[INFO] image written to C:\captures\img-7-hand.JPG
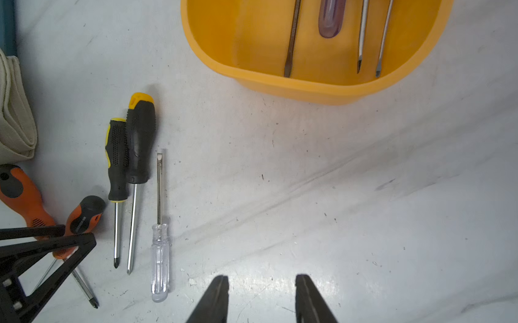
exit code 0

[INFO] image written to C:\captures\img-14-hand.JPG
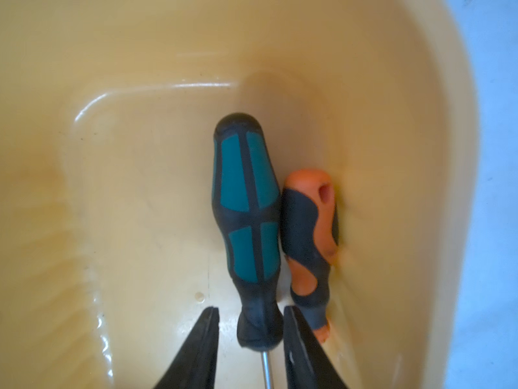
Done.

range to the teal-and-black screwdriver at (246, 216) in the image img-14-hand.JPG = 3.2 inches.
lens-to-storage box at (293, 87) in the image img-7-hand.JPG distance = 5.2 inches.
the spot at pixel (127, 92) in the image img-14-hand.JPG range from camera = 4.1 inches.
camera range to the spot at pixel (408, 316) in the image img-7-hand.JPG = 6.5 inches.
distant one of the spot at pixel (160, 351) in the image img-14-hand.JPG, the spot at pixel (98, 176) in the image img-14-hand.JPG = The spot at pixel (160, 351) in the image img-14-hand.JPG.
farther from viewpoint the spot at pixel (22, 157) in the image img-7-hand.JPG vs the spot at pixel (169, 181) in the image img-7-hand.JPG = The spot at pixel (22, 157) in the image img-7-hand.JPG.
